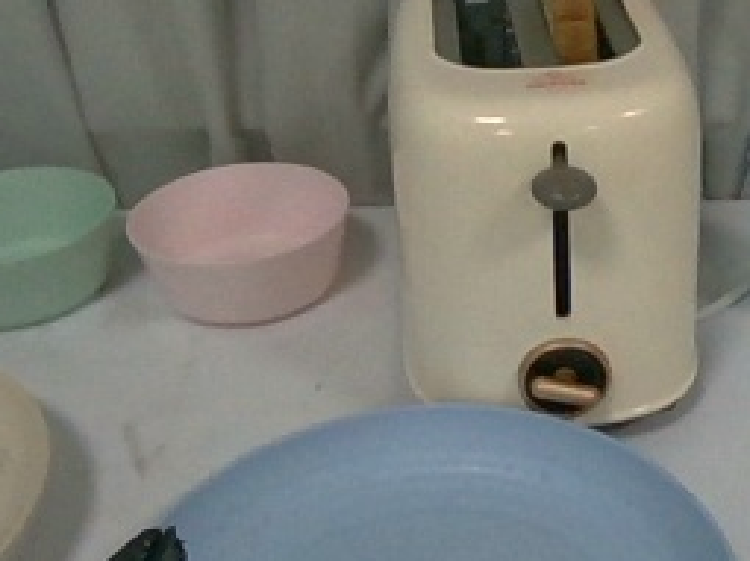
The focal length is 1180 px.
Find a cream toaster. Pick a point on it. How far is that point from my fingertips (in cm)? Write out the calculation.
Where the fingertips would meet: at (610, 535), depth ≈ 10.0 cm
Cream toaster: at (548, 171), depth ≈ 44.5 cm
Ahead = object depth - fingertip depth = 44.5 - 10.0 = 34.5 cm
Right of the fingertips ≈ 0.3 cm
Down from the fingertips ≈ -6.1 cm
Straight-line distance = √(ahead² + right² + down²) = √(34.5² + 0.3² + (-6.1)²) = 35.0 cm
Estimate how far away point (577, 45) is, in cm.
51.4
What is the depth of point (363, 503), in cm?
48.1
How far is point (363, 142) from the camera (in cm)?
68.8
